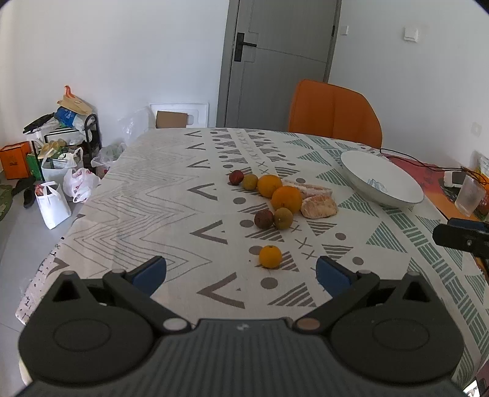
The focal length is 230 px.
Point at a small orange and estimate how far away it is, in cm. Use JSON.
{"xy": [270, 255], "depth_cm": 23.6}
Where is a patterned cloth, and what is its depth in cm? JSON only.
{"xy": [167, 200], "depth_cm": 31.3}
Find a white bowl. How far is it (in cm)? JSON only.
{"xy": [372, 174], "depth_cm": 46.3}
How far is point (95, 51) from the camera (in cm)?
116.2
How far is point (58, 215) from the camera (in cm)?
108.9
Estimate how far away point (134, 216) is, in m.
0.279
